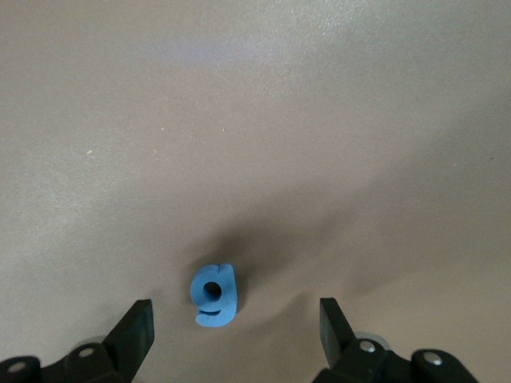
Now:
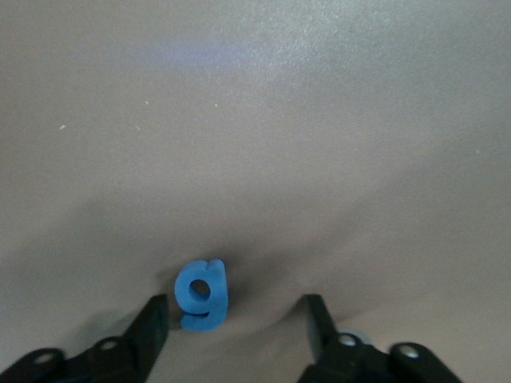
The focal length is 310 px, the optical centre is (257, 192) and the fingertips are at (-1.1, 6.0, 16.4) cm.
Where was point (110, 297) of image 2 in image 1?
[124, 288]
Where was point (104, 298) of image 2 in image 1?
[117, 289]
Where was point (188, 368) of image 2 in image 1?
[203, 359]
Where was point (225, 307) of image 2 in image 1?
[235, 305]
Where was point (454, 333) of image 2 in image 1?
[449, 311]
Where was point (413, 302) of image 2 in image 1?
[410, 284]
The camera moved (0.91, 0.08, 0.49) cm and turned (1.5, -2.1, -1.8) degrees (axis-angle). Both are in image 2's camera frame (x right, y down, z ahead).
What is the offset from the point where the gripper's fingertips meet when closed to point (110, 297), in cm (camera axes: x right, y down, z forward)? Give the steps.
Same point in image 1: (124, 288)
Lens distortion: small
Without the rotation = (124, 288) rotated by (-1.5, 2.1, 1.8) degrees = (133, 291)
Disparity in x = 133 - 110 = 23 px
Pixels from centre = 133 - 257 = -124 px
Depth = (focal length * move right - pixels from centre * move ahead) / disparity = (310 * 0.91 - (-124) * 0.49) / 23 = (282.1 - (-60.76)) / 23 = 342.86 / 23 = 14.9 cm
Right of the camera = (x - centre x) * depth / focal length = (110 - 257) * 14.9 / 310 = -7.1 cm
Down from the camera = (y - centre y) * depth / focal length = (297 - 192) * 14.9 / 310 = 5.0 cm
From the fingertips = (right, down, depth) - fingertips = (-7.1, 5.0, 14.9) - (-1.1, 6.0, 16.4) = (-6.0, -1.0, -1.5) cm
Between the fingers? no
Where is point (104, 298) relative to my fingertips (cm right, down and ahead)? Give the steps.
Same point in image 1: (117, 289)
Lens distortion: small
Without the rotation = (117, 289) rotated by (-1.5, 2.1, 1.8) degrees = (126, 292)
Disparity in x = 126 - 104 = 22 px
Pixels from centre = 126 - 257 = -131 px
Depth = (focal length * move right - pixels from centre * move ahead) / disparity = (310 * 0.91 - (-131) * 0.49) / 22 = (282.1 - (-64.19)) / 22 = 346.29 / 22 = 15.7 cm
Right of the camera = (x - centre x) * depth / focal length = (104 - 257) * 15.7 / 310 = -7.7 cm
Down from the camera = (y - centre y) * depth / focal length = (298 - 192) * 15.7 / 310 = 5.4 cm
From the fingertips = (right, down, depth) - fingertips = (-7.7, 5.4, 15.7) - (-1.1, 6.0, 16.4) = (-6.6, -0.6, -0.7) cm
Between the fingers? no
